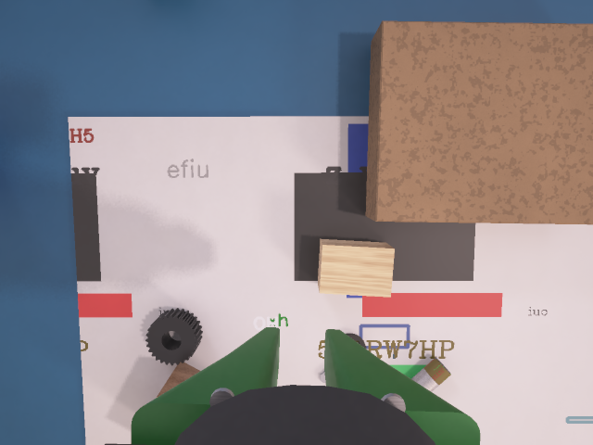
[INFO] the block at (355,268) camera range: 26.4 centimetres
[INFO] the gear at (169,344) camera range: 28.6 centimetres
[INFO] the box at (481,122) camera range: 24.3 centimetres
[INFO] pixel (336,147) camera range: 28.2 centimetres
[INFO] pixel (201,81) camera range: 28.1 centimetres
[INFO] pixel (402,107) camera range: 24.2 centimetres
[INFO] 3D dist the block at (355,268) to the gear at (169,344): 13.4 centimetres
